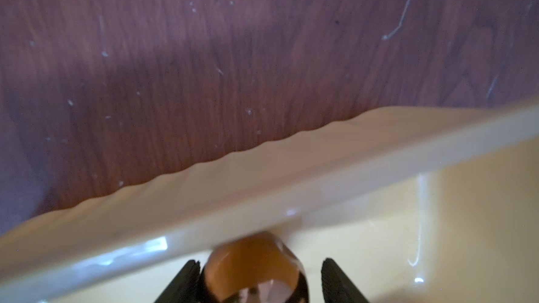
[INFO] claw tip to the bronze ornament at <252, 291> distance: 2.7cm
